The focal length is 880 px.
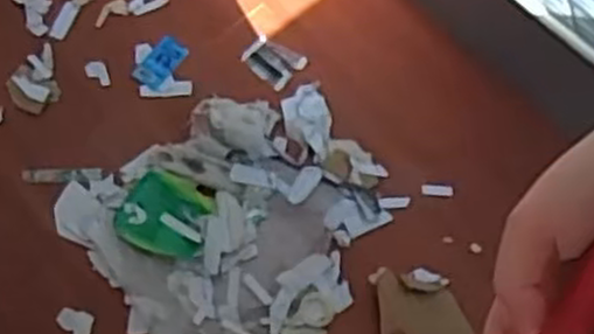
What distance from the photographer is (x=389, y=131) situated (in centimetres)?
144.4

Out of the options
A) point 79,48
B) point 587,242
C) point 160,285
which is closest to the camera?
point 587,242

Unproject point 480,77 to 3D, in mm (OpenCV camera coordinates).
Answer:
(292, -143, 1506)

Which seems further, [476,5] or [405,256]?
[476,5]

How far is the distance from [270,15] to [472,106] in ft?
1.18

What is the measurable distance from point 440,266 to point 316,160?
247mm

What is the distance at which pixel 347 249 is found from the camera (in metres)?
1.35

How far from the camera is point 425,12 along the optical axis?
1.55m

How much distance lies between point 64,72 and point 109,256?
1.077 ft

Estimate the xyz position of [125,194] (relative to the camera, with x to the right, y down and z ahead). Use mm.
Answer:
(-262, 41, 1333)

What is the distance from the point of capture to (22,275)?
50.10 inches

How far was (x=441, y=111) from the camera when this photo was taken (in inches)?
57.86

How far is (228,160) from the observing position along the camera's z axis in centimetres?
134.2

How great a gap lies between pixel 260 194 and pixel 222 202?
6.0 cm

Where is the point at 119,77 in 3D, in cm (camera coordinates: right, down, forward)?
(-28.9, -14.6, 142.8)

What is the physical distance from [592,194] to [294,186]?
3.200 ft

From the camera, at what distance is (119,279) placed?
1.29 m

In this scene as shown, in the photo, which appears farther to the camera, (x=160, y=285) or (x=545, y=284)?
(x=160, y=285)

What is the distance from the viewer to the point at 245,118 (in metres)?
1.34

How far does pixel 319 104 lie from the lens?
1.45 metres

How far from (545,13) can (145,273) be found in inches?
26.17

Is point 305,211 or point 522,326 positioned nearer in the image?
point 522,326

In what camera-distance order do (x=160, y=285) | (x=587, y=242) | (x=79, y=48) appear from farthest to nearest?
1. (x=79, y=48)
2. (x=160, y=285)
3. (x=587, y=242)
